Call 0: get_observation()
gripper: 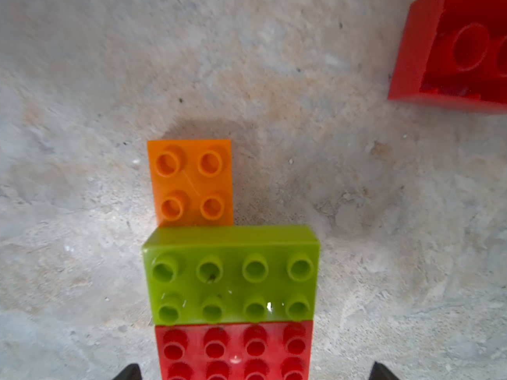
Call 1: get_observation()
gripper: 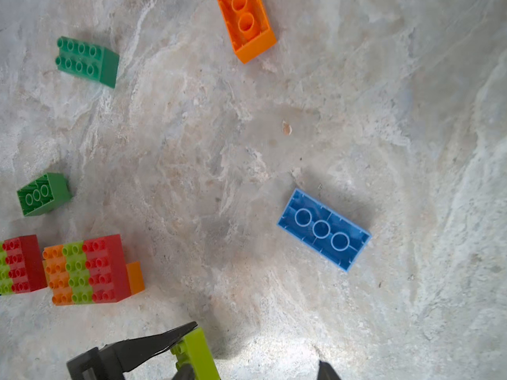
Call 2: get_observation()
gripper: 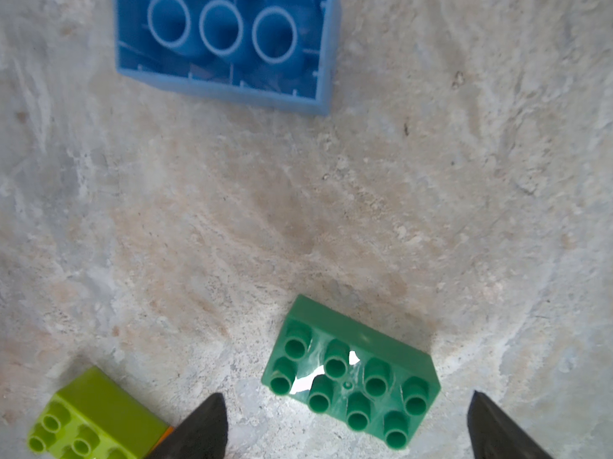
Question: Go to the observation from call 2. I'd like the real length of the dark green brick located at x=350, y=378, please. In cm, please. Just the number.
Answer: 6.1

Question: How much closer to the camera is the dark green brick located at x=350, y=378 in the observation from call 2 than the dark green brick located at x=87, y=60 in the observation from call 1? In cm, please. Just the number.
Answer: 17.1

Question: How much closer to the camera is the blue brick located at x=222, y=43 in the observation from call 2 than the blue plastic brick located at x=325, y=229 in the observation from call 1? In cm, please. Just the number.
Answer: 11.7

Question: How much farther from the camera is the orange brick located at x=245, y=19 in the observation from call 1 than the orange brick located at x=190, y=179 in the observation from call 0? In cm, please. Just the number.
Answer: 10.9

